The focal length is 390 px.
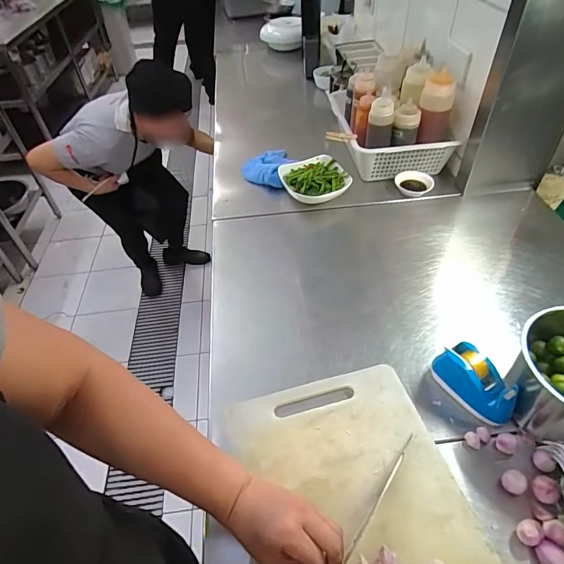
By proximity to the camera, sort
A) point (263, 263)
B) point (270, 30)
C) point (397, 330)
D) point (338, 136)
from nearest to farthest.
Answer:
1. point (397, 330)
2. point (263, 263)
3. point (338, 136)
4. point (270, 30)

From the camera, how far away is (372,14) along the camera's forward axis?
4.646ft

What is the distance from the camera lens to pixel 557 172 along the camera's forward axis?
1.066m

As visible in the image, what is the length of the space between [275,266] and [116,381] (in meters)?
0.447

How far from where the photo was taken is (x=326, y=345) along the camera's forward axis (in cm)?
66.4

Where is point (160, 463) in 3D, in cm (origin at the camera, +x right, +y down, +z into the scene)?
(-12.2, 18.2, 39.6)

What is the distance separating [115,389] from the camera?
1.256 ft

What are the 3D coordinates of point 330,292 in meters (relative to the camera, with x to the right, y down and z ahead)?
(0.091, 0.020, 0.739)

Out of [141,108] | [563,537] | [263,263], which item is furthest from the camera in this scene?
[141,108]

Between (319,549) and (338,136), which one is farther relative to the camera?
(338,136)

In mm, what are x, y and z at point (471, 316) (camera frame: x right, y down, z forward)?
(321, 59, 667)

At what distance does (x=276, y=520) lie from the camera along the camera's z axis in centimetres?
39.3

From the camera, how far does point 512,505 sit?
0.476 meters

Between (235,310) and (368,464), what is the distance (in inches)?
13.44

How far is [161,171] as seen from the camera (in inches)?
68.49

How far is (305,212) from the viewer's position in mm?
916

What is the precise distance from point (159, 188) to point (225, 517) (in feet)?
5.309

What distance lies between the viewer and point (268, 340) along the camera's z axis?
681 millimetres

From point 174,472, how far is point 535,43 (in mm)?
892

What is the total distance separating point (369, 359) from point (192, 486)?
13.09 inches

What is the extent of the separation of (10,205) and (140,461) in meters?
2.167

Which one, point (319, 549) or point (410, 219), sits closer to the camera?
point (319, 549)

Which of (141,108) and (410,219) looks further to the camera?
(141,108)
